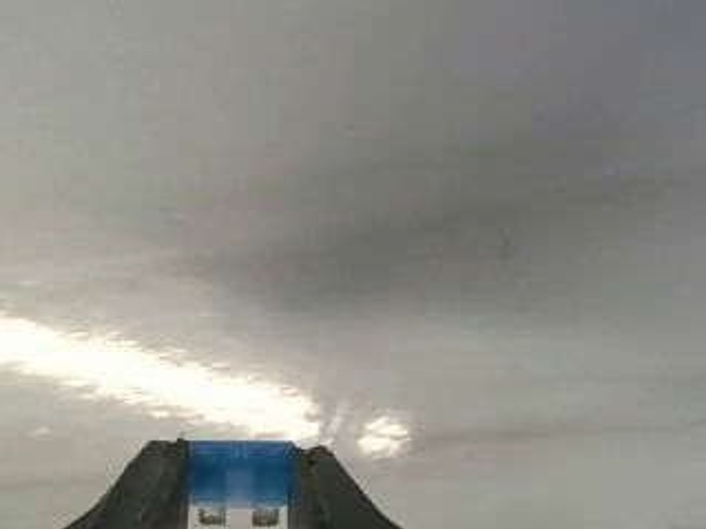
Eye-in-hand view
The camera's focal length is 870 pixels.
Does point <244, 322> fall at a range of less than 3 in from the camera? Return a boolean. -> false
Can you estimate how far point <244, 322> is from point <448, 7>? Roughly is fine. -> Around 3 in.
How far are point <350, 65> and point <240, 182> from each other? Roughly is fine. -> Roughly 1 in.
